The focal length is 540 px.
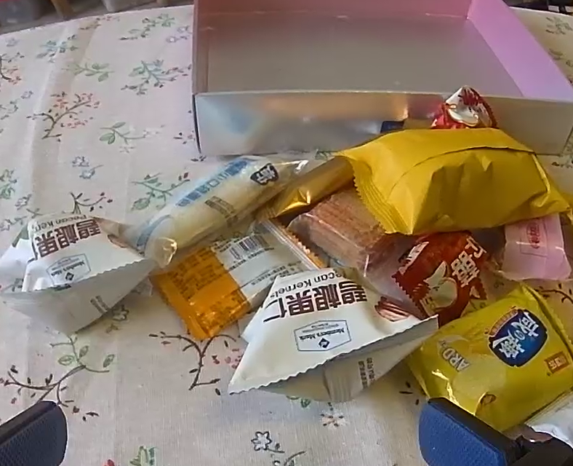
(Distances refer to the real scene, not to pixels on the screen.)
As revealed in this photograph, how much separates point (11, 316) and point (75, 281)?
5.7cm

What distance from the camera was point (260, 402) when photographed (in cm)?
23.0

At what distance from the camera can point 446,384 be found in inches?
8.26

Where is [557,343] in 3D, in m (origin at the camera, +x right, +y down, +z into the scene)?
(0.125, 0.048, 0.224)

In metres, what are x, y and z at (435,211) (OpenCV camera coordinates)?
(0.064, -0.010, 0.228)

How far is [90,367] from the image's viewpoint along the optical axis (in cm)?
23.8

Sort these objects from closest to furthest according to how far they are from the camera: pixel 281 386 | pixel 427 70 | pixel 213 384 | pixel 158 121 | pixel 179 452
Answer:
pixel 281 386
pixel 179 452
pixel 213 384
pixel 158 121
pixel 427 70

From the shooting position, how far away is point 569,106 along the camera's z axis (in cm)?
31.3

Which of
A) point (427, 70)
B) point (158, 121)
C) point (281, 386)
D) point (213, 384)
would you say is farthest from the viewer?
point (427, 70)

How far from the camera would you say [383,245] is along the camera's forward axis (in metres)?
0.263

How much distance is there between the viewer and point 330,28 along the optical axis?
431 millimetres

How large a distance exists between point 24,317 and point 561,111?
342 mm

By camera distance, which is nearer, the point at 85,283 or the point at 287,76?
the point at 85,283

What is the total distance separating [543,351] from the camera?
21.9 cm

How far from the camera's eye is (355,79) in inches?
15.09

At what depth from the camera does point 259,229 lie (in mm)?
284

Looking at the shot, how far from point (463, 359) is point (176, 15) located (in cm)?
38.3

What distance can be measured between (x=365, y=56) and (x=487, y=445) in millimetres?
355

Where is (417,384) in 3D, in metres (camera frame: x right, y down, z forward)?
(0.059, 0.066, 0.231)

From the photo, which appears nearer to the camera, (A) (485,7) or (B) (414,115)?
(B) (414,115)

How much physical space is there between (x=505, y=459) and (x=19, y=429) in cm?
10.4

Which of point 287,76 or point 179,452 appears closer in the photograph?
point 179,452

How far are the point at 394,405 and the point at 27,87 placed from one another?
1.159 feet
